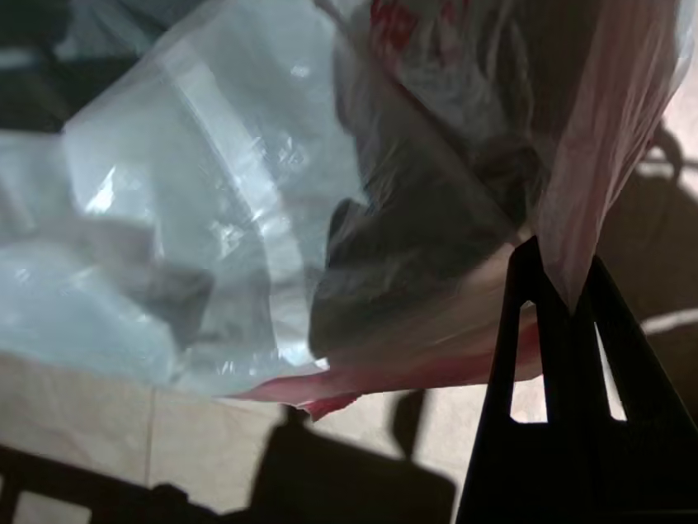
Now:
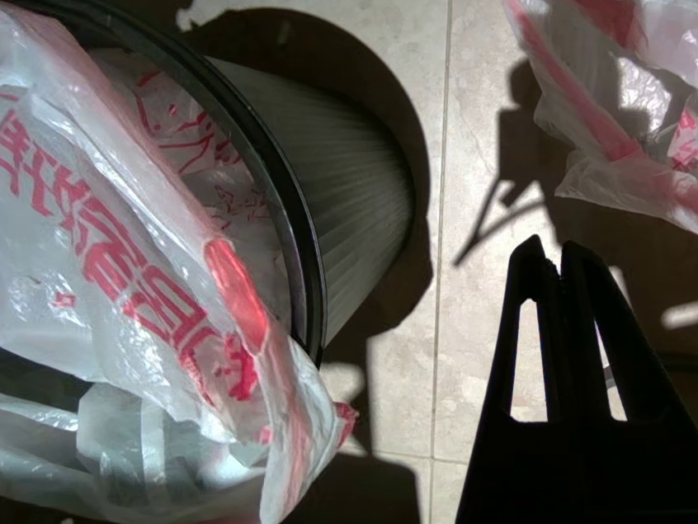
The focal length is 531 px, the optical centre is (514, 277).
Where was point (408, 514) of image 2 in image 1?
out of view
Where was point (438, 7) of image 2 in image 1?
out of view
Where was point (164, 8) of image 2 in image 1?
out of view
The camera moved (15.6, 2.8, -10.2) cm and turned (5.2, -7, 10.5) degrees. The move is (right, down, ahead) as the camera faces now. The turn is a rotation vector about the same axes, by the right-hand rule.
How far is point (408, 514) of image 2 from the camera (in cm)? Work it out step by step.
In image 1: out of view, so can't triangulate
Estimated depth ~ 59.6 cm
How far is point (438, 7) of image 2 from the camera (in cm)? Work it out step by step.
In image 1: out of view, so can't triangulate
Estimated depth ~ 44.6 cm
